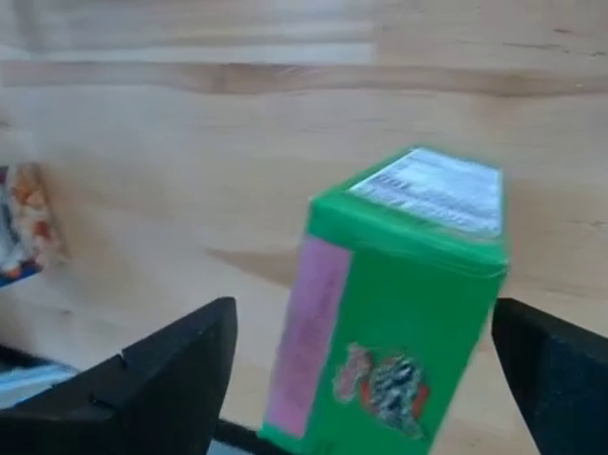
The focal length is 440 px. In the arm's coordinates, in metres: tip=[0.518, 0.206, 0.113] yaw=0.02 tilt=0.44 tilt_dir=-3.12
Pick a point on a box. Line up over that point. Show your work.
Box: pixel (403, 291)
Spot straight below the gripper: (364, 317)
Gap right in the image ≈ 0.011 m
Gap up in the image ≈ 0.013 m
Image right, in the arm's axes = (cos(yaw), sin(yaw)) = (cos(0.02), sin(0.02)) = (1.000, 0.020)
Image up, in the arm's axes = (-sin(yaw), cos(yaw)) = (-0.020, 1.000)
Move = gap right · image right + gap up · image up = 0.011 · (1.000, 0.020) + 0.013 · (-0.020, 1.000) = (0.011, 0.013) m
Goal = tip + move = (0.518, 0.206) + (0.011, 0.013) = (0.529, 0.219) m
Distance to move = √(0.011² + 0.013²) = 0.017 m
Lined up before the move (within 0.02 m)? 0.017 < 0.02, so yes
